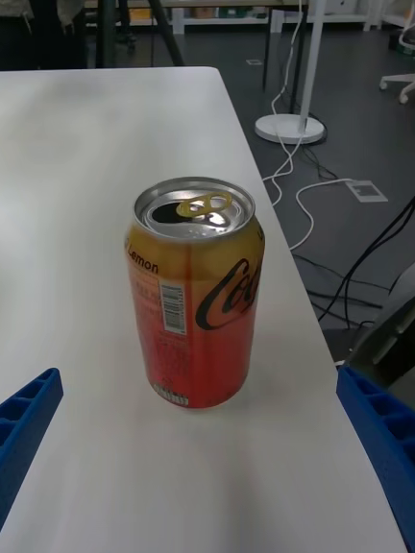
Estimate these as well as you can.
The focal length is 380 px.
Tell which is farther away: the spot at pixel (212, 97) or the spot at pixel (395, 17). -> The spot at pixel (395, 17)
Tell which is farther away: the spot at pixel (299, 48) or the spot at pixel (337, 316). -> The spot at pixel (299, 48)
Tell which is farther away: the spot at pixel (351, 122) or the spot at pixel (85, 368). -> The spot at pixel (351, 122)
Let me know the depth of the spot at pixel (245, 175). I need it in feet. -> About 1.5 ft
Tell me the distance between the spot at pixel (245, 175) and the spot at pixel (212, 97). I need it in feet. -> About 1.1 ft
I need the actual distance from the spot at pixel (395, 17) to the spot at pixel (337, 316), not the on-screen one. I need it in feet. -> About 16.8 ft
